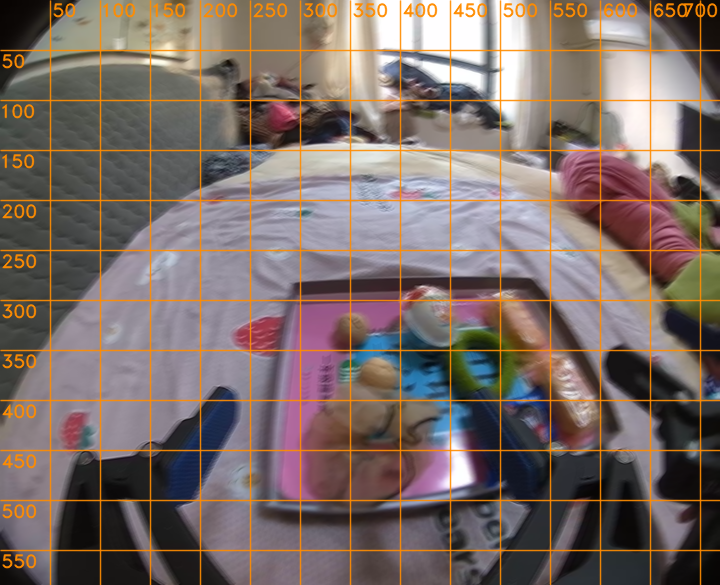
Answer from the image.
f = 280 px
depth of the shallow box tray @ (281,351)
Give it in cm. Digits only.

23.8

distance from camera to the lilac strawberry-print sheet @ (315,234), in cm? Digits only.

42.1

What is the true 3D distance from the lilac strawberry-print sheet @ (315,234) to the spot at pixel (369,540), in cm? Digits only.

39.8

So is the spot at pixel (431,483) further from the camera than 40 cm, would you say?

no

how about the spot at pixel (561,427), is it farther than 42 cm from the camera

no

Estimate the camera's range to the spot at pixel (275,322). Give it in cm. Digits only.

29.5

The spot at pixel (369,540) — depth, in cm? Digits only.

14.0

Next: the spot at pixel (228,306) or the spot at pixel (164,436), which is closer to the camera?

spot at pixel (164,436)

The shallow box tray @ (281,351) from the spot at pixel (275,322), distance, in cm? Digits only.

6.5

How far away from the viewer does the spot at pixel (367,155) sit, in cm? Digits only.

102.9

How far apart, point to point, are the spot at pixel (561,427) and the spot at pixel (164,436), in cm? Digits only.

34.5

